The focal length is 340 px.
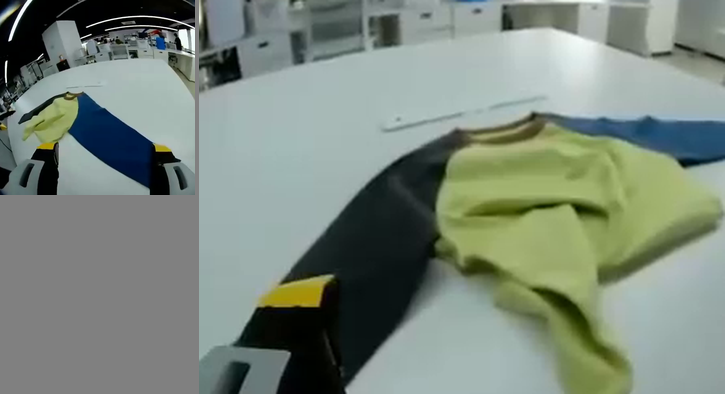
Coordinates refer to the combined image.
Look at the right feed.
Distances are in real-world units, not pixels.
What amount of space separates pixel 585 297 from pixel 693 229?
0.493 feet

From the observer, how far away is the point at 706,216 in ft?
0.838

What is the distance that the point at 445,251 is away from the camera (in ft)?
0.932

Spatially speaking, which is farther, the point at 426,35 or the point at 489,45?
the point at 426,35

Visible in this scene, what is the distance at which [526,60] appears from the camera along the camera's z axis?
77.3 cm

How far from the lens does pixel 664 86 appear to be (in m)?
0.589

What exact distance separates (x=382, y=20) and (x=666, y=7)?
3.384 m

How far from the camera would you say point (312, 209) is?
0.353 metres

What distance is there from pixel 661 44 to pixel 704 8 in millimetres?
944

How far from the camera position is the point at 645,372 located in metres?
0.177

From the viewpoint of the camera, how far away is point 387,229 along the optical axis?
12.11 inches

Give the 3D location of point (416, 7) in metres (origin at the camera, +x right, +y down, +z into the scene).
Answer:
(-0.367, -1.282, 2.100)

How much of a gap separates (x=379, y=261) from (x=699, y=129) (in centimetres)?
47.6

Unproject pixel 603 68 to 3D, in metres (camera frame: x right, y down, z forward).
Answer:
(0.324, -0.297, 0.702)

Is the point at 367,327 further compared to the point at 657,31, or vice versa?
the point at 657,31

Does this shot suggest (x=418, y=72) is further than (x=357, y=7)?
No

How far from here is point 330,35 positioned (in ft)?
6.387
